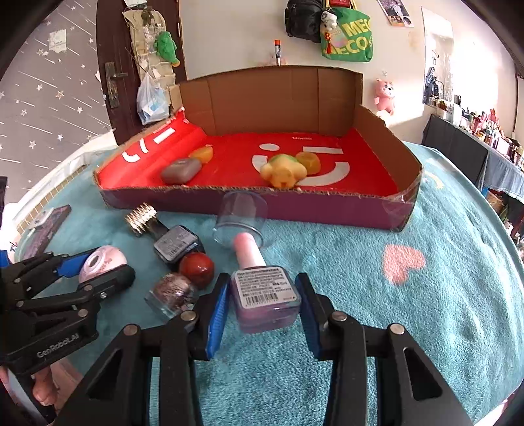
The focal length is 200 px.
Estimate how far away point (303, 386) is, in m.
0.085
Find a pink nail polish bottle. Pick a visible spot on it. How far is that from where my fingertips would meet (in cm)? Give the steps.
Where the fingertips would meet: at (264, 283), depth ~ 12.9 cm
Pink nail polish bottle: at (266, 298), depth ~ 9.7 cm
Ahead = object depth - fingertip depth = 9.7 - 12.9 = -3.2 cm
Right of the fingertips ~ 0.1 cm
Down from the fingertips ~ -0.1 cm
Total distance = sqrt(ahead**2 + right**2 + down**2) = sqrt((-3.2)**2 + 0.1**2 + (-0.1)**2) = 3.2 cm
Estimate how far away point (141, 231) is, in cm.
18.2
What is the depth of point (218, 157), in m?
0.296
